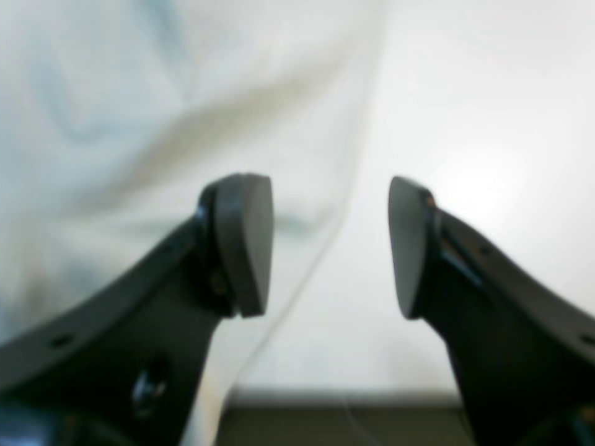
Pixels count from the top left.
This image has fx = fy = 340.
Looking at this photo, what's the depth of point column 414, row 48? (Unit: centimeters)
22.9 centimeters
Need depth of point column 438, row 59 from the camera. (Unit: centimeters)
23.0 centimeters
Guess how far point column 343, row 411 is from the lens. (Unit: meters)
0.198 meters
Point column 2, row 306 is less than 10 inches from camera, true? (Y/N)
Y
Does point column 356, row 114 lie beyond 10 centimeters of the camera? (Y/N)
Y
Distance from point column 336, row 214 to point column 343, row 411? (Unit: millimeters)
117 millimeters
